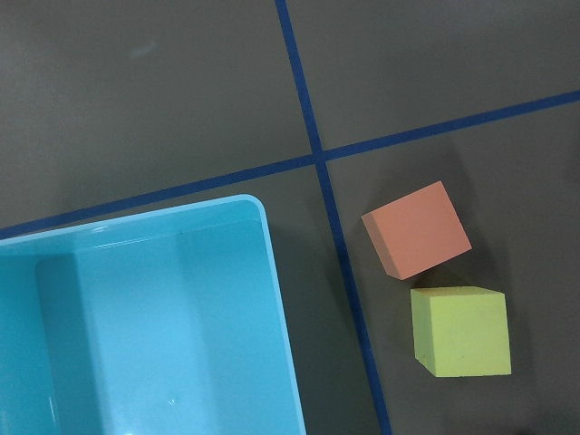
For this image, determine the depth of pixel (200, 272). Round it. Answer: 0.40 m.
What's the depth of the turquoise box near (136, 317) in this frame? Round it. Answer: 0.40 m.
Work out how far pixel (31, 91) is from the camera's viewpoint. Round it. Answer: 0.41 m.
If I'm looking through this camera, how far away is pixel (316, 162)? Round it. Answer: 0.41 m.
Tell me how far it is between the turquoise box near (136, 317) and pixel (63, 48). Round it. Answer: 0.27 m.
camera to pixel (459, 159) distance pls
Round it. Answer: 0.40 m.
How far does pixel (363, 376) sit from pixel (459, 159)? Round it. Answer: 0.23 m.
